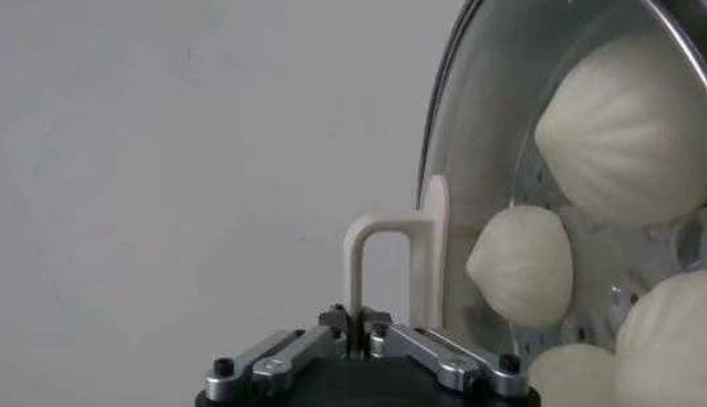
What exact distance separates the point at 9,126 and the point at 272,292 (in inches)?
14.69

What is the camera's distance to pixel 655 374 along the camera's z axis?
0.486 feet

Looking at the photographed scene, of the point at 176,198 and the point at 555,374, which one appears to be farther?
the point at 176,198

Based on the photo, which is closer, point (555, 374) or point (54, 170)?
point (555, 374)

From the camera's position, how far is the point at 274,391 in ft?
0.491

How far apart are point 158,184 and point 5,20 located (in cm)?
25.2

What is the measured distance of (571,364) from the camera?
223mm

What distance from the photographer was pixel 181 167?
0.512 meters

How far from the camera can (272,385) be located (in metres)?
0.149

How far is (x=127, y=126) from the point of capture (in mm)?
502

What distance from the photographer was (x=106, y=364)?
54.0 cm

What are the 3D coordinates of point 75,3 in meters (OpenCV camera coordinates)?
(-0.320, -0.230, 0.482)

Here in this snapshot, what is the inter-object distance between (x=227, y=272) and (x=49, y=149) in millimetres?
261

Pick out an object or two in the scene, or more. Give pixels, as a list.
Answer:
- cover (457,138)
- handle (434,247)

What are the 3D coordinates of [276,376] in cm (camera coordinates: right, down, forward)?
(-2.8, 6.1, 14.9)

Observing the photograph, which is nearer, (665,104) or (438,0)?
(665,104)

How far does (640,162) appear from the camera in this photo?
0.603 feet

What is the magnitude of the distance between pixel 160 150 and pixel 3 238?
23.1cm
